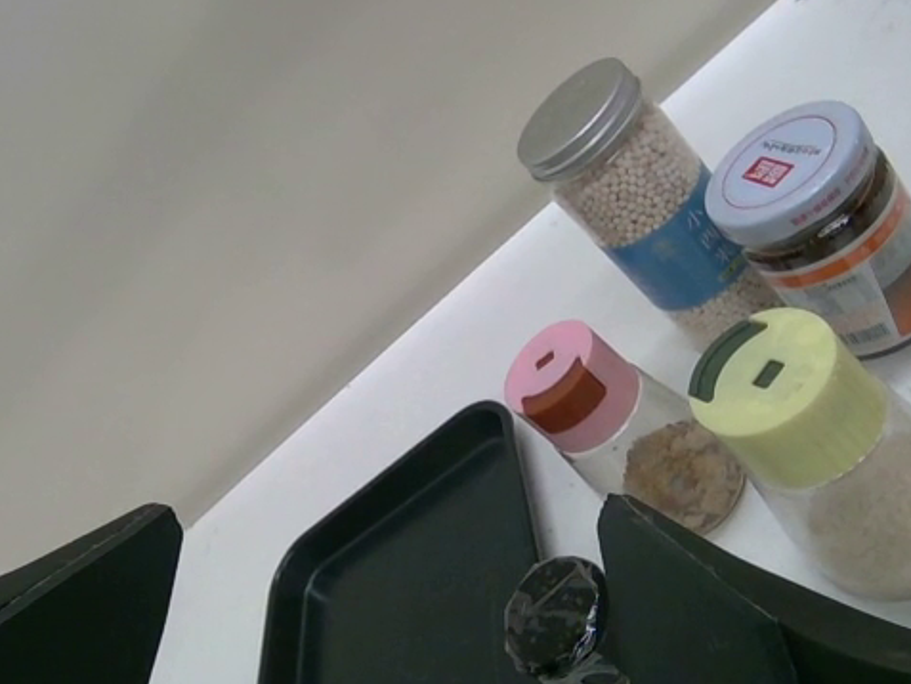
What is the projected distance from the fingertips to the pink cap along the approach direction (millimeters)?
117
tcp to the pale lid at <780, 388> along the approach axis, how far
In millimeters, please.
64
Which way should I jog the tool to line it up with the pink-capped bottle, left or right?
right
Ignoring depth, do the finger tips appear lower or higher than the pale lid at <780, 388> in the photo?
lower
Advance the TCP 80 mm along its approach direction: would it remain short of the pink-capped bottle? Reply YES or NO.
YES
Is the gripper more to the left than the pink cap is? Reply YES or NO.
YES
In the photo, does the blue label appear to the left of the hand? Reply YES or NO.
NO
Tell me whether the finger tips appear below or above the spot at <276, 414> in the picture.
below
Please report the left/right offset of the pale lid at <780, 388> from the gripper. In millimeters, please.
right: 112
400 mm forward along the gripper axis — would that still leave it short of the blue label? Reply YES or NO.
NO
